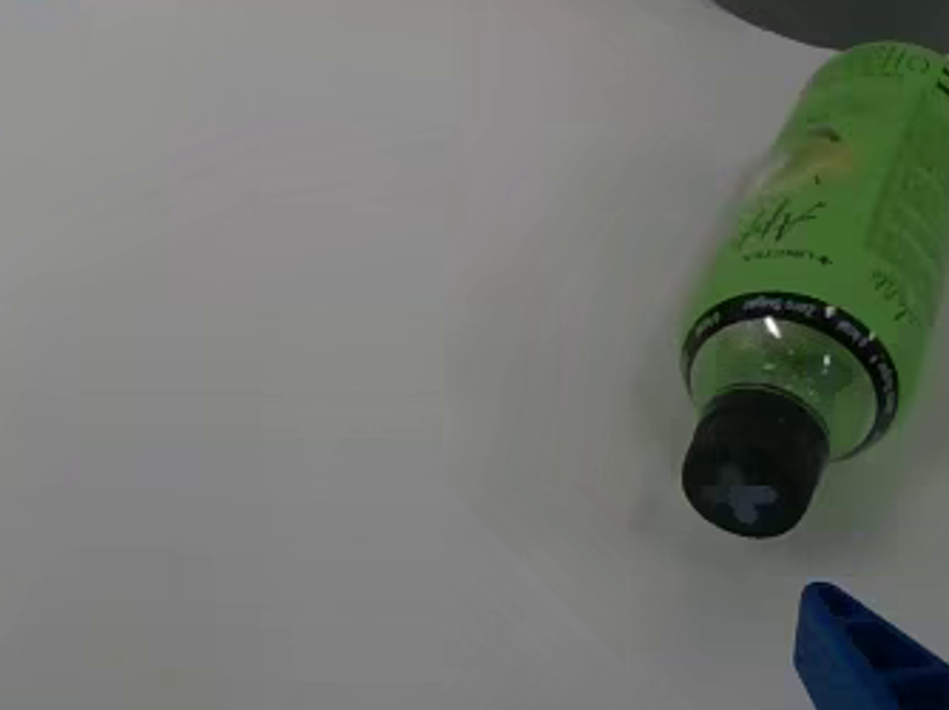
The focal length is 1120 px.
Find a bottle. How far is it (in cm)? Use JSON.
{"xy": [825, 293], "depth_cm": 27.7}
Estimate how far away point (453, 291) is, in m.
0.37
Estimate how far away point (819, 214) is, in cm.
30.1
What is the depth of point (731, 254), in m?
0.30
